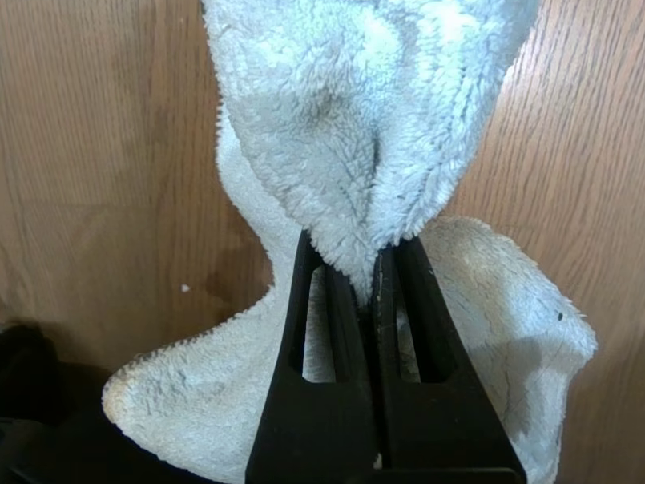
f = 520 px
distance camera to the point at x=14, y=86: 45.3 centimeters.
the point at x=152, y=96 depth estimate: 45.6 centimeters.
the point at x=626, y=185 depth value: 47.8 centimeters.
distance from camera to the point at x=215, y=209: 49.2 centimeters.
camera proximity the point at x=72, y=446 vs the point at x=643, y=246: The point at x=72, y=446.
